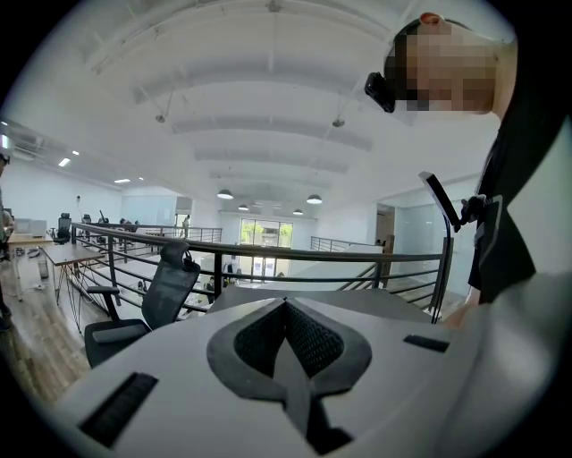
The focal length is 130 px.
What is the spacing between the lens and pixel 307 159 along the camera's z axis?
4618 mm

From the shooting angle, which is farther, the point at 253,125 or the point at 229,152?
the point at 229,152

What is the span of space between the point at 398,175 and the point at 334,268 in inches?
104.72

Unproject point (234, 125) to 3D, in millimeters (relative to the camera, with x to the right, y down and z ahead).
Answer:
(-1376, -2781, 2932)

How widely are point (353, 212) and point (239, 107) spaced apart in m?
4.82

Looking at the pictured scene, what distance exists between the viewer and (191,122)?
8.808ft

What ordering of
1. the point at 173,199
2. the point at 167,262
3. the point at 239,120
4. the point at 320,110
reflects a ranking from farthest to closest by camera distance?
the point at 173,199 → the point at 239,120 → the point at 320,110 → the point at 167,262

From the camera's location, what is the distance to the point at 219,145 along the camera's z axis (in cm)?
389.9

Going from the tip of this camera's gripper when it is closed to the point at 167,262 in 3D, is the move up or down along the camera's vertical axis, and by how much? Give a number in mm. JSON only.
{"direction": "down", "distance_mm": 184}

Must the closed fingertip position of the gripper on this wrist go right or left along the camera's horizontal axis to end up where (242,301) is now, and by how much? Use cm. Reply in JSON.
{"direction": "left", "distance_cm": 25.0}

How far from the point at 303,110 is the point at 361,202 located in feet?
10.34

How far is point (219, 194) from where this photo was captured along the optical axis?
4326 millimetres

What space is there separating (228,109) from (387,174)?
4293mm

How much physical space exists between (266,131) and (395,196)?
3743 millimetres

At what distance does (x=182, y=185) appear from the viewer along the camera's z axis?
410.1cm

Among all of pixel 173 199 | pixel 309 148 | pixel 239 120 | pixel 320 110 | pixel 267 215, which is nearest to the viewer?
pixel 320 110

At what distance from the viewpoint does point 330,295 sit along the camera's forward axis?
85.6 cm

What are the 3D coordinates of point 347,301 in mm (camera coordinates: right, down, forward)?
(392, 464, 763)

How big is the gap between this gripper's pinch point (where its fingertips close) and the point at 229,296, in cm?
77.4

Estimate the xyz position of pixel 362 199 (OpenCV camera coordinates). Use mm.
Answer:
(2453, -996, 3949)

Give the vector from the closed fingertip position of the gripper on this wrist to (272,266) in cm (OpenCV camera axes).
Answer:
(-105.2, 262.6, 958.7)

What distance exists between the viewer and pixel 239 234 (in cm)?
777.5

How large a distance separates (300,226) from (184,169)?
638.4cm

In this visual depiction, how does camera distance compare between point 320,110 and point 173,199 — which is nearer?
point 320,110

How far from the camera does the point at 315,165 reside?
15.566 ft

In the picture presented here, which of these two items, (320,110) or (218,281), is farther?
(320,110)

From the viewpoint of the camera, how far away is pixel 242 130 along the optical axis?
307.2cm
